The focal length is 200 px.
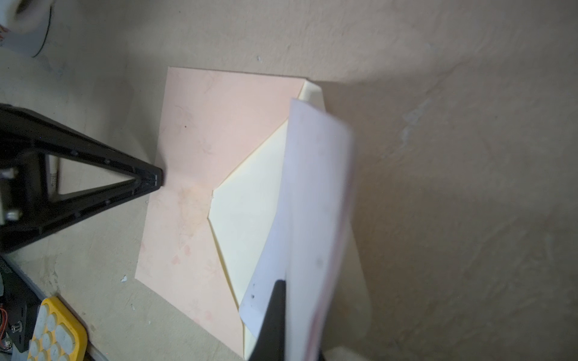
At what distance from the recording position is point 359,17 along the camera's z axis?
0.098 metres

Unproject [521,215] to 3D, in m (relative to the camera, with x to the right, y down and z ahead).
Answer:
(0.088, 0.013, 0.076)

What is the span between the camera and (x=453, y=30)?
0.084 meters

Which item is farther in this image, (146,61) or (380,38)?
(146,61)

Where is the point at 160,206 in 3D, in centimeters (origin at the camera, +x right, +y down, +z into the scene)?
(-9.6, 2.1, 15.7)

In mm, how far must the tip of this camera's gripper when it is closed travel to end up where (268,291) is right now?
15

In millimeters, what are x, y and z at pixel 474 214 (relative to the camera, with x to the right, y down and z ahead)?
(76, 14, 82)

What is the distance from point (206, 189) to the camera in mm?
138

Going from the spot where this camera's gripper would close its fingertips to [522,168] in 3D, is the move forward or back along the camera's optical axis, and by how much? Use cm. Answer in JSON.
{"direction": "back", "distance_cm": 1.8}

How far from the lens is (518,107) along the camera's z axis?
0.076 m

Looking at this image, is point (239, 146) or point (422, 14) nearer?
point (422, 14)

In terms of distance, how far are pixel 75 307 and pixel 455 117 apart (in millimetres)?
353

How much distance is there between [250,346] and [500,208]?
0.474ft

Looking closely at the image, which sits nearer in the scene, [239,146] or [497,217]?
[497,217]

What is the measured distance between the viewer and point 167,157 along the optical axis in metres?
0.153

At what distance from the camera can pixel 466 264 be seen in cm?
8.3

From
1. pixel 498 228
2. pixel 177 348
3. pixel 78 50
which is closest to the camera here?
pixel 498 228

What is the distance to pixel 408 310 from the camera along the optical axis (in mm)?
92

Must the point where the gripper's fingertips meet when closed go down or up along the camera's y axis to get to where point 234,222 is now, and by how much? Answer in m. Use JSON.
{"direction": "up", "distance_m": 0.024}

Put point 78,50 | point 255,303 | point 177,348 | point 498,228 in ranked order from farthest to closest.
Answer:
1. point 78,50
2. point 177,348
3. point 255,303
4. point 498,228

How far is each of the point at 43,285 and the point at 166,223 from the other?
238mm

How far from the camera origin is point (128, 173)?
5.30 inches

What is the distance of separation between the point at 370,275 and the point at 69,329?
293 millimetres

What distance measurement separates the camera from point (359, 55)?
9.8cm

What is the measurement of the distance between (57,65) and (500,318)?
0.401 metres

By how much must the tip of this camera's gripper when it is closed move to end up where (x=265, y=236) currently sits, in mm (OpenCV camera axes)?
(-11, -18, 26)

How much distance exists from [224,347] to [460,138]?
0.173 m
